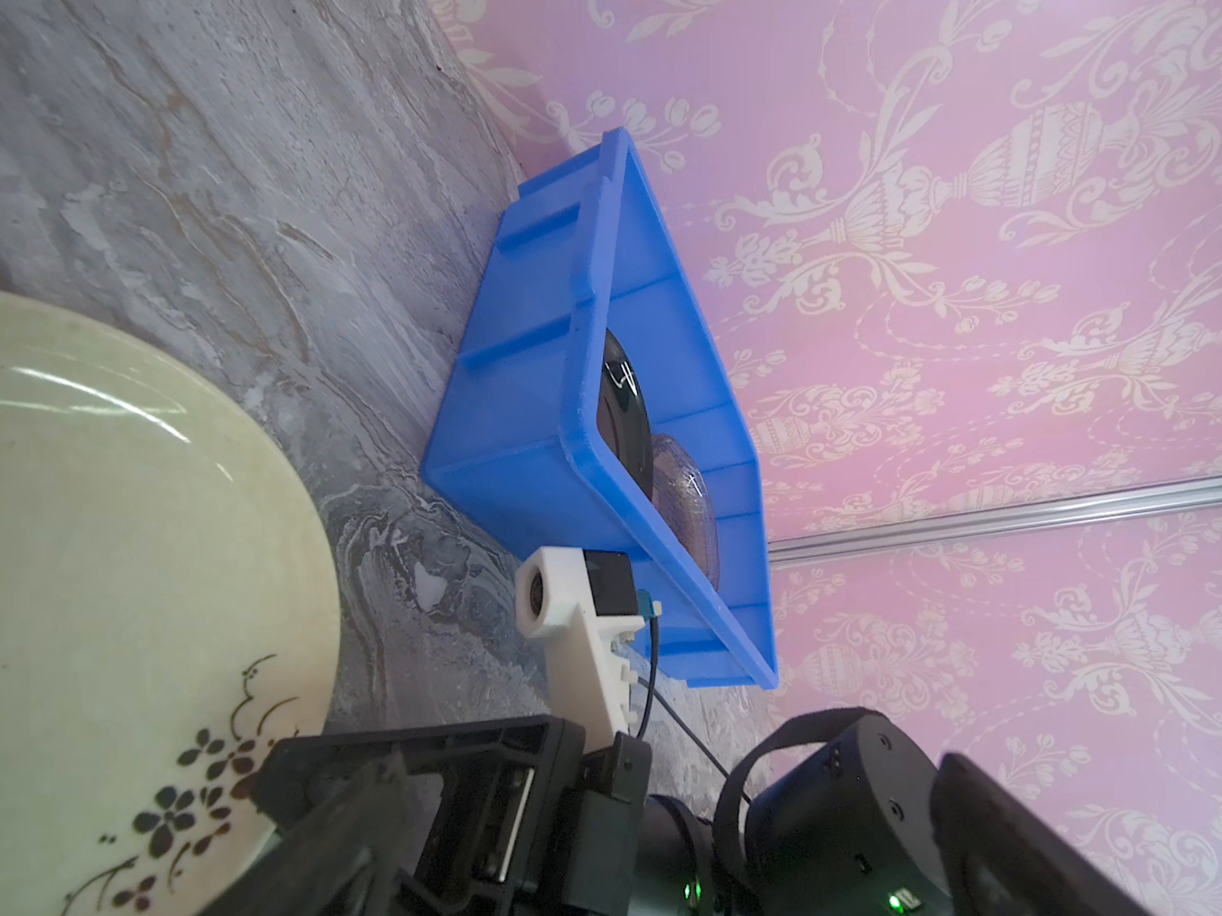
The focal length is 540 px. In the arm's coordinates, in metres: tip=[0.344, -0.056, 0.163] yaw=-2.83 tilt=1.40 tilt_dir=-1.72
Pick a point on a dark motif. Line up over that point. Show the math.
Dark motif: at (188, 811)
Going straight down, the gripper lands at: (132, 814)
Gap right in the picture ≈ 0.011 m
Gap up in the picture ≈ 0.002 m
Picture right, in the arm's axes = (cos(yaw), sin(yaw)) = (cos(-2.83), sin(-2.83)) = (-0.952, -0.307)
Picture up, in the arm's axes = (-sin(yaw), cos(yaw)) = (0.307, -0.952)
Move = gap right × picture right + gap up × picture up = 0.011 × (-0.952, -0.307) + 0.002 × (0.307, -0.952) = (-0.010, -0.005) m
New position = tip + move = (0.344, -0.056) + (-0.010, -0.005) = (0.334, -0.061) m
Distance to move = √((-0.010)² + (-0.005)²) = 0.011 m
Lined up before moving (within 0.02 m)? 0.011 < 0.02, so yes
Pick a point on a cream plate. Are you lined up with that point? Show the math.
Cream plate: at (123, 616)
Going straight down, the gripper lands at: (132, 814)
Gap right in the picture ≈ -0.022 m
Gap up in the picture ≈ 0.042 m
Picture right, in the arm's axes = (cos(yaw), sin(yaw)) = (cos(-2.83), sin(-2.83)) = (-0.952, -0.307)
Picture up, in the arm's axes = (-sin(yaw), cos(yaw)) = (0.307, -0.952)
Move = gap right × picture right + gap up × picture up = -0.022 × (-0.952, -0.307) + 0.042 × (0.307, -0.952) = (0.034, -0.033) m
New position = tip + move = (0.344, -0.056) + (0.034, -0.033) = (0.378, -0.089) m
Distance to move = √(0.034² + (-0.033)²) = 0.047 m
Lined up (within 0.02 m)? 0.047 ≥ 0.02, so no
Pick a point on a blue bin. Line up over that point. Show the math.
Blue bin: at (522, 465)
Going straight down, the gripper lands at: (132, 814)
Gap right in the picture ≈ 0.054 m
Gap up in the picture ≈ 0.126 m
Picture right, in the arm's axes = (cos(yaw), sin(yaw)) = (cos(-2.83), sin(-2.83)) = (-0.952, -0.307)
Picture up, in the arm's axes = (-sin(yaw), cos(yaw)) = (0.307, -0.952)
Move = gap right × picture right + gap up × picture up = 0.054 × (-0.952, -0.307) + 0.126 × (0.307, -0.952) = (-0.013, -0.137) m
New position = tip + move = (0.344, -0.056) + (-0.013, -0.137) = (0.331, -0.193) m
Distance to move = √((-0.013)² + (-0.137)²) = 0.138 m
Lined up before moving (within 0.02 m)? 0.138 ≥ 0.02, so no
